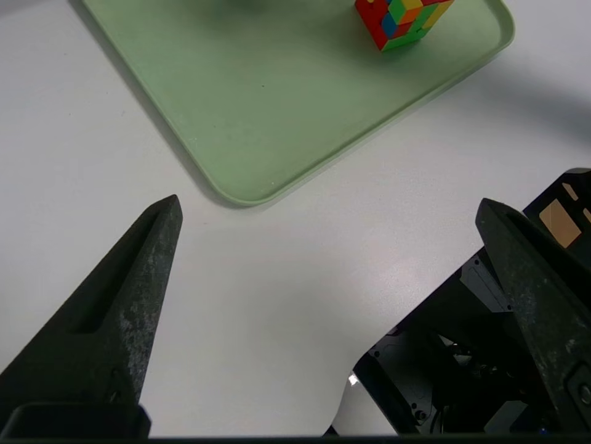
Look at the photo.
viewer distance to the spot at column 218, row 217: 305 mm
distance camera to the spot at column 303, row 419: 288 mm
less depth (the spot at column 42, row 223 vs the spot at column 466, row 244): the spot at column 42, row 223
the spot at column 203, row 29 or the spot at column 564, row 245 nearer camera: the spot at column 203, row 29
